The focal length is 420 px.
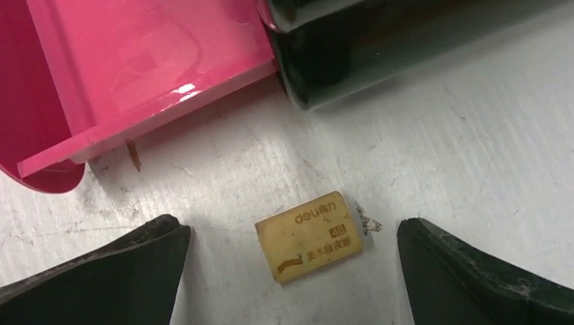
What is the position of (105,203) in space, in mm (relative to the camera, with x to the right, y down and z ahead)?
(-69, 16, 162)

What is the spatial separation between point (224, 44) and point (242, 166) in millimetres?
45

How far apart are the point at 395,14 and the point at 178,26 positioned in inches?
3.41

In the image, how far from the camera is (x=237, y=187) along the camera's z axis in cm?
15.8

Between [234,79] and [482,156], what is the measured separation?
9.5 centimetres

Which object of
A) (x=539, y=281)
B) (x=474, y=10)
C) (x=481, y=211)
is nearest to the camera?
(x=539, y=281)

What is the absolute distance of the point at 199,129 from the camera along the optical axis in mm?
163

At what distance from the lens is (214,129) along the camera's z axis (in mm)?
162

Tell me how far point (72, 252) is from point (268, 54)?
109 millimetres

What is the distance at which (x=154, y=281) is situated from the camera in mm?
119

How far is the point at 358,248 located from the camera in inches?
5.49

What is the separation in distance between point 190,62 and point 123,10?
0.036m

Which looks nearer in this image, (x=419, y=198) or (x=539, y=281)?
(x=539, y=281)

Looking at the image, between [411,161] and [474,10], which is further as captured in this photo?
[411,161]

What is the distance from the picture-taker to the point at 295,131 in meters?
0.160

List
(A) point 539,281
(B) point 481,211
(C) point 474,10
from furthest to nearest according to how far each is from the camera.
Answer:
1. (B) point 481,211
2. (C) point 474,10
3. (A) point 539,281

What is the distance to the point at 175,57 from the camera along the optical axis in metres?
0.155

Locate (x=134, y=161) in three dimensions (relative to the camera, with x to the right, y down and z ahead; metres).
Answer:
(-0.059, 0.000, 0.163)

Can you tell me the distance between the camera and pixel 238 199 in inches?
6.21

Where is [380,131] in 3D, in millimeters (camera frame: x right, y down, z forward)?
(35, -12, 157)

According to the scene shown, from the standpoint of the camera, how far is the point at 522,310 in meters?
0.070

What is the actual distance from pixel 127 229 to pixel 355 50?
0.352 ft
